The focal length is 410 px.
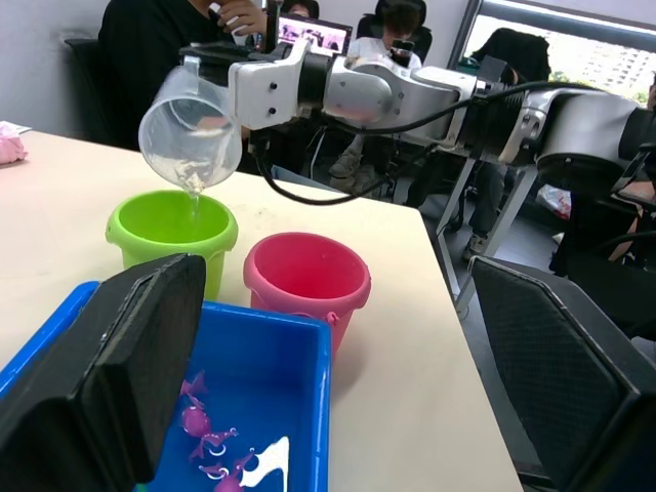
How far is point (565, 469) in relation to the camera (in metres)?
0.064

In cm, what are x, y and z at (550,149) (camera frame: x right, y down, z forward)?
(17.0, -7.3, 30.3)

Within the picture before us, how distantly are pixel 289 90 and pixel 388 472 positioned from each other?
29.5cm

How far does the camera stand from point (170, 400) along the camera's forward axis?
0.072 m

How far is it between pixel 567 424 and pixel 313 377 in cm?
21.4

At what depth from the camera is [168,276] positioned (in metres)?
0.074

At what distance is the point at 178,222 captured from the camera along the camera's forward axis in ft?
1.344

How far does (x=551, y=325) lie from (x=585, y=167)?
0.920 ft

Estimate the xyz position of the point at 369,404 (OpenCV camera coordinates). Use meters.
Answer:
(0.036, 0.139, 0.348)

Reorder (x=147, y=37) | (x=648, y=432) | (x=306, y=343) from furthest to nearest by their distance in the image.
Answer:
1. (x=147, y=37)
2. (x=306, y=343)
3. (x=648, y=432)

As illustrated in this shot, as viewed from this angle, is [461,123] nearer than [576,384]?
No

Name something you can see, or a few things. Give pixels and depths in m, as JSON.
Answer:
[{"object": "cup", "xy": [192, 129], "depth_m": 0.344}]

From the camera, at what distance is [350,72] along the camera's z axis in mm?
305

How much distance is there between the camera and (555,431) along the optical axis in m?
0.066

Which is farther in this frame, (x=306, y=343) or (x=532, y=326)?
(x=306, y=343)

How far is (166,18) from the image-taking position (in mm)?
960

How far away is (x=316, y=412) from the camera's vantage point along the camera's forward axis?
0.234 meters

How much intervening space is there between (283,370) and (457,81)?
10.46 inches
